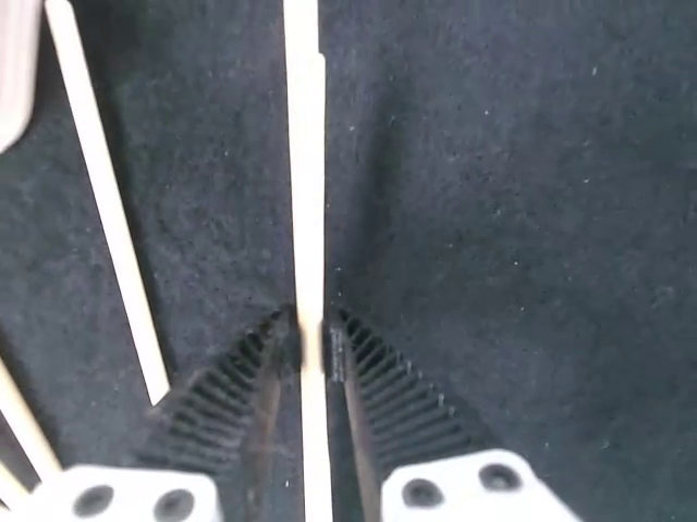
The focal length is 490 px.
The camera is separated from pixel (509, 392) by 15.1 cm.
The distance from the camera to pixel (343, 227) comes out to 13.9 cm.
Pixel (615, 194) and pixel (343, 227) sit about 7.6 cm from each other.
The vector from pixel (327, 264) to pixel (650, 448) has a length of 11.8 cm.
Going straight from pixel (455, 99) to pixel (509, 392) covers 8.8 cm.
Pixel (557, 402) lies at roughly 15.2 cm from the camera.
From the viewpoint of this photo, pixel (615, 194) is 13.8 cm away.
Of pixel (455, 99) and pixel (650, 448), the shallower in depth is pixel (455, 99).
